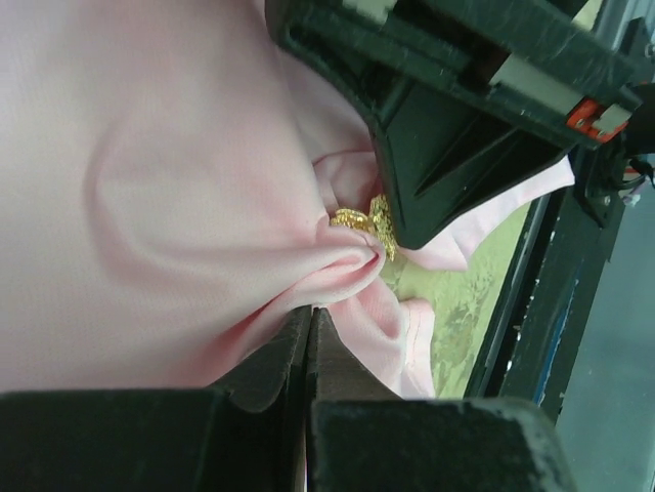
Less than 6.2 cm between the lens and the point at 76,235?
No
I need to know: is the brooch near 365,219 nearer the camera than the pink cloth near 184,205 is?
No
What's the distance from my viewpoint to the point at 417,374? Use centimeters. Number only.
21.4
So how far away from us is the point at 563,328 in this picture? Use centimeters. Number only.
35.6
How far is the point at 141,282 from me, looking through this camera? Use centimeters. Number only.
13.1
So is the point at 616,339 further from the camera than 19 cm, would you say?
Yes
